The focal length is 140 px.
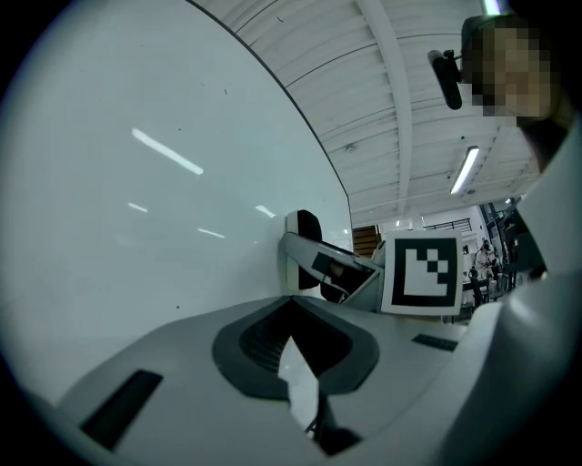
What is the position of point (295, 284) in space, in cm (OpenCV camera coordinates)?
(0.4, 7.0, 17.7)

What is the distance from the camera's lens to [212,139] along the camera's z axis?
12.2 cm

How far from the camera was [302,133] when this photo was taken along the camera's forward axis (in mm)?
341

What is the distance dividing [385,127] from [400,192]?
1.545 metres

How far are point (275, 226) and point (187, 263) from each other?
118 mm

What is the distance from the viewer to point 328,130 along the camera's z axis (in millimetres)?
1405

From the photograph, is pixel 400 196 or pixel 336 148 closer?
pixel 336 148

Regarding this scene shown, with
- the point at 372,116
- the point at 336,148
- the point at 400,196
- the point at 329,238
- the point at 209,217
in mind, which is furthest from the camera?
the point at 400,196

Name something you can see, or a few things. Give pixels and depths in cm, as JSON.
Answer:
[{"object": "eraser", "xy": [306, 224], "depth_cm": 19.4}]

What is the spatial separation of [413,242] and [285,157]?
0.243m

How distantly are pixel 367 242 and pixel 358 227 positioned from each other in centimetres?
51.3

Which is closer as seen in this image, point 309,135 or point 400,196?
point 309,135

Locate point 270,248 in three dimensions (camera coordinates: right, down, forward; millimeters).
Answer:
(-28, 22, 176)

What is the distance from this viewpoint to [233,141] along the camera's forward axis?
14.6 cm

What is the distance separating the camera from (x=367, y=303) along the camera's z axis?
4.00 inches

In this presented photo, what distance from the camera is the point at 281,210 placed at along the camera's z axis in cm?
20.8

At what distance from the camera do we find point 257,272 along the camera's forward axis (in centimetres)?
15.2

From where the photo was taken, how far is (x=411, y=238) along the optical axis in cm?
8.5
